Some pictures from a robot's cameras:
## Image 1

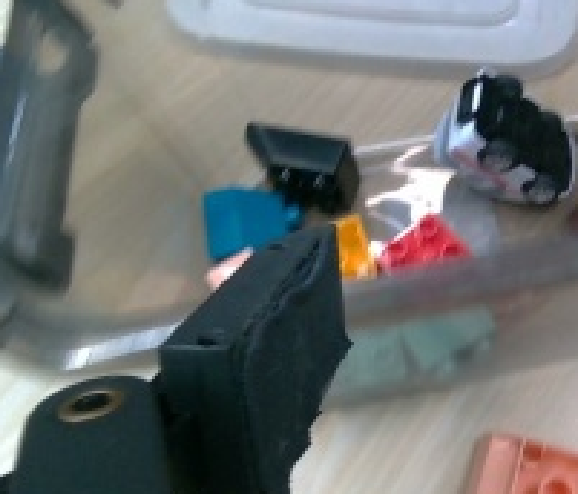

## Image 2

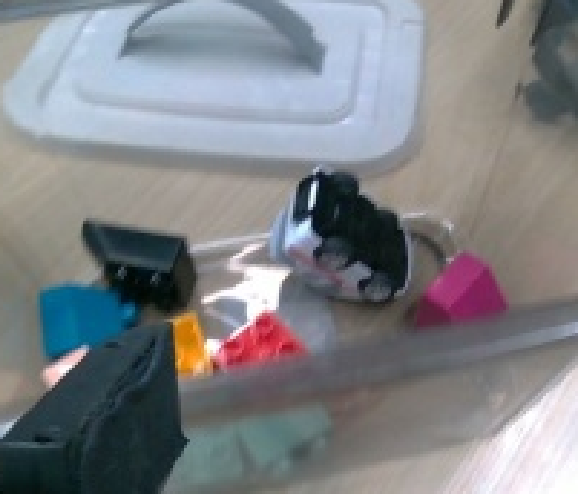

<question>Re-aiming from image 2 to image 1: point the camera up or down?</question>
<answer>down</answer>
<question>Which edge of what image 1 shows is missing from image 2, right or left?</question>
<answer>left</answer>
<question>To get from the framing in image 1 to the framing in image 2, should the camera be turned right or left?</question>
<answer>right</answer>
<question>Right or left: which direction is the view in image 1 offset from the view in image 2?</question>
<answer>left</answer>
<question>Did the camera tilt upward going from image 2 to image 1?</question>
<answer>no</answer>
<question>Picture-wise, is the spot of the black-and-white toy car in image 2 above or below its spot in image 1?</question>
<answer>below</answer>
